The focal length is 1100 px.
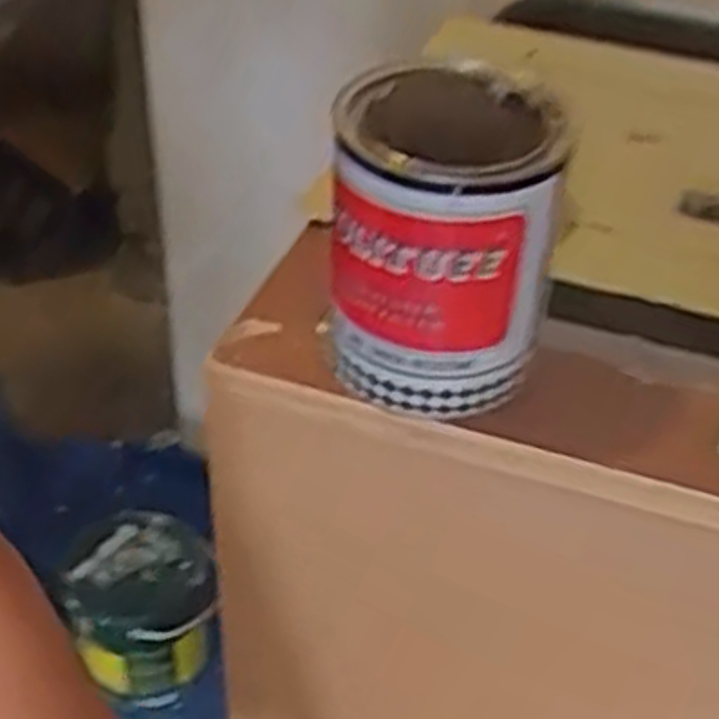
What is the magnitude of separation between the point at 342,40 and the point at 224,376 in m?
0.762

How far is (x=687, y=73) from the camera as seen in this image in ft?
2.629

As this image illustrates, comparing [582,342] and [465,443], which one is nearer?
[465,443]

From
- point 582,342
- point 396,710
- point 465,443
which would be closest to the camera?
point 465,443

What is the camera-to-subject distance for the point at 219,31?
1.327 m

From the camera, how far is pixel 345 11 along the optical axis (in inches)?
47.88

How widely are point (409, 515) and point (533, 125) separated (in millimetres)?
209

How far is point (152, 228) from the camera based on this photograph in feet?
6.868

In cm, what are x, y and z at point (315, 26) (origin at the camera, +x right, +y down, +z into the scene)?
(-4.9, -35.7, 125.4)

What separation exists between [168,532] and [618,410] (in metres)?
0.938

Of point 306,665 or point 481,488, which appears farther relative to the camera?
point 306,665

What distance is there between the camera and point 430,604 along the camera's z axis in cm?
64.0

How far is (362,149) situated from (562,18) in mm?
456

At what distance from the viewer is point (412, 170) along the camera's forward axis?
451 millimetres

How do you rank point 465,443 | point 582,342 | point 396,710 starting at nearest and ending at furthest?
1. point 465,443
2. point 582,342
3. point 396,710

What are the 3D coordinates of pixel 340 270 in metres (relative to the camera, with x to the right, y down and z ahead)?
(-0.009, -0.039, 0.502)

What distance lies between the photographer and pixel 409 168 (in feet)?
1.482

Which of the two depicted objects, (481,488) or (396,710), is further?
(396,710)

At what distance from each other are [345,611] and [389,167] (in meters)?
0.322

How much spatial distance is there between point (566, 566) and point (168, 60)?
98.6 centimetres

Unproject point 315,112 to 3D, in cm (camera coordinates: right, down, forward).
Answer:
(-5.3, -28.3, 133.2)

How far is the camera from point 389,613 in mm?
662

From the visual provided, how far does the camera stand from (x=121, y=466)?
5.860ft
